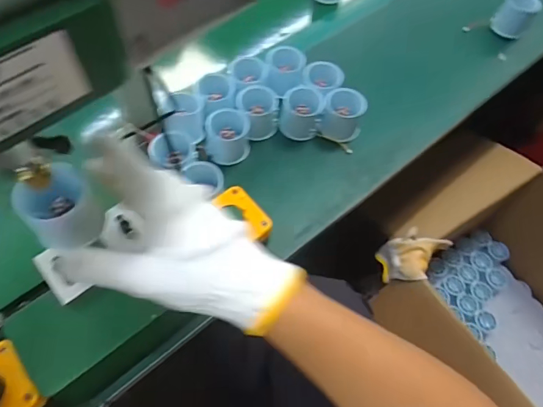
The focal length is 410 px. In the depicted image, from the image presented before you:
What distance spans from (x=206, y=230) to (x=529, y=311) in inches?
43.83

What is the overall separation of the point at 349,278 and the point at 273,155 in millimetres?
661

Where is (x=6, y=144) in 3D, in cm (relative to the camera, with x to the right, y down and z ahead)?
(-11.3, -2.5, 17.6)

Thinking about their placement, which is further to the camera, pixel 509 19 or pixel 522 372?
pixel 522 372

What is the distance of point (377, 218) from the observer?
1.151m

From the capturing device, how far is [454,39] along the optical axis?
0.751 meters

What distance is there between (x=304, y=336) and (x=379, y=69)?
68.2cm

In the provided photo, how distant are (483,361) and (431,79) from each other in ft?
1.682

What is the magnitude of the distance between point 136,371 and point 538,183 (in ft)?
3.341

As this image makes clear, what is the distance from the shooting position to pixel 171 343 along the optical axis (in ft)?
1.426

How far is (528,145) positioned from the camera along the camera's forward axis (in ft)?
4.348

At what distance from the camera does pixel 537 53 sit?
684 millimetres

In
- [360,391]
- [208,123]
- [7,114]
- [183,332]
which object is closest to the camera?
[7,114]

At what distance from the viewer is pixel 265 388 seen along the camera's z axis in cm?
43.2

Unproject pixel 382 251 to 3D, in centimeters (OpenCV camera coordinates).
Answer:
(23.1, 10.0, 86.1)

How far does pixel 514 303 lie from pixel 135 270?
1.125 metres

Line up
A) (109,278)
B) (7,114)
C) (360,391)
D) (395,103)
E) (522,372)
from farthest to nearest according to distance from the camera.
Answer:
(522,372) → (395,103) → (360,391) → (109,278) → (7,114)

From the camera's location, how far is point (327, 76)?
0.582 metres

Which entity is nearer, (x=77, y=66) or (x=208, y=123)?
(x=77, y=66)

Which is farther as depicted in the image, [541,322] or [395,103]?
[541,322]

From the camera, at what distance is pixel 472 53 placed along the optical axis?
0.726 m

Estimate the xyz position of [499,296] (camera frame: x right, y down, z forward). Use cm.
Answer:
(61.3, 25.0, 110.6)

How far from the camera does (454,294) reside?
1.097 metres
